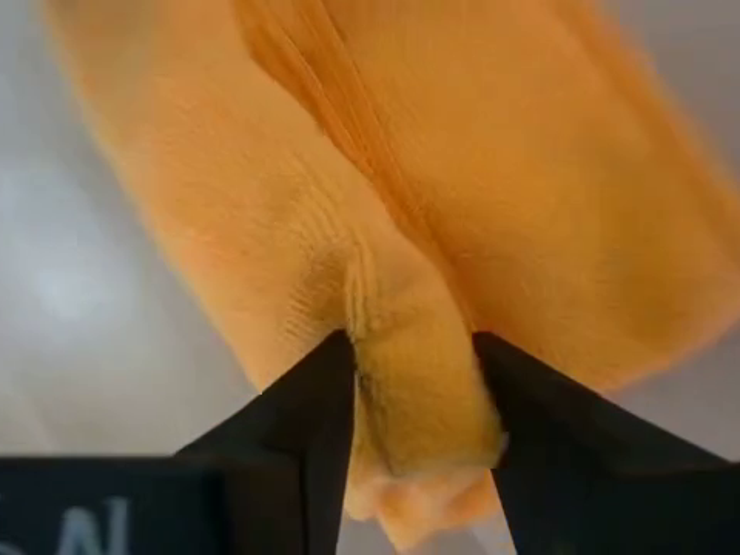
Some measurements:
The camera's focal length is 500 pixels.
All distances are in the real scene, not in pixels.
line length pixel [36, 520] to pixel [178, 390]:
15.5cm
deeper of pixel [36, 520] and pixel [10, 136]:
pixel [10, 136]
pixel [178, 390] vs pixel [640, 284] depth delta:
6.7cm
pixel [671, 269] depth from viewpoint:
11.2cm
